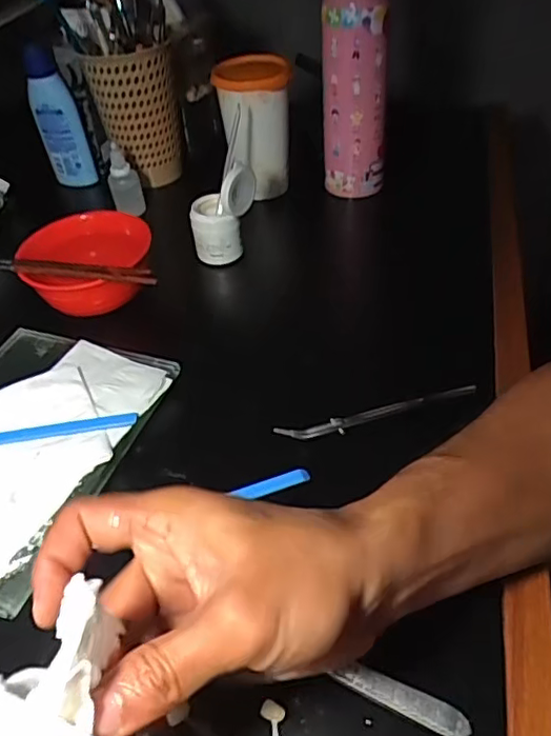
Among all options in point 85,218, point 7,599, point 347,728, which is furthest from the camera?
point 85,218

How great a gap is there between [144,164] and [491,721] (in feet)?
1.88

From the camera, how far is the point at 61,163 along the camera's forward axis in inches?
26.14

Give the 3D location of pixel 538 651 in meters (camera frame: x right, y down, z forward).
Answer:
(0.128, 0.138, 0.304)

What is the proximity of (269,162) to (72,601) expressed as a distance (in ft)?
1.59

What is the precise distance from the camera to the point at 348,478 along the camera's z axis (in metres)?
0.39

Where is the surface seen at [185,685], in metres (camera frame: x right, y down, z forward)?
(-0.030, 0.107, 0.212)

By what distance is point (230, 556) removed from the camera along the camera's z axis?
22.8cm

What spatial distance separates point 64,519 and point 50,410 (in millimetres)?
186

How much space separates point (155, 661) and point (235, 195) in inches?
15.21

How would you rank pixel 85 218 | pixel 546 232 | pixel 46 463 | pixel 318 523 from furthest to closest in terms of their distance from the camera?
pixel 546 232 → pixel 85 218 → pixel 46 463 → pixel 318 523

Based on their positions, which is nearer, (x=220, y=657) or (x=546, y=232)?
(x=220, y=657)

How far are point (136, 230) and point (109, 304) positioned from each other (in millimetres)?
82

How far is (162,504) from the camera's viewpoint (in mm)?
250

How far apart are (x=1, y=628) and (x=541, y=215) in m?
1.00

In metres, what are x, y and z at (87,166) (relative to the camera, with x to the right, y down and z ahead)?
(-0.206, -0.220, 0.665)

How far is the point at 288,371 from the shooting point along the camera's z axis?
0.86m

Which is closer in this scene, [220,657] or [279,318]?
[220,657]

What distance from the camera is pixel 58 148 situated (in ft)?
2.13

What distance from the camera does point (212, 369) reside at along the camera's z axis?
0.85 meters

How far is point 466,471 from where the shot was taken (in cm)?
27.9

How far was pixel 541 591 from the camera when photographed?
1.061 ft
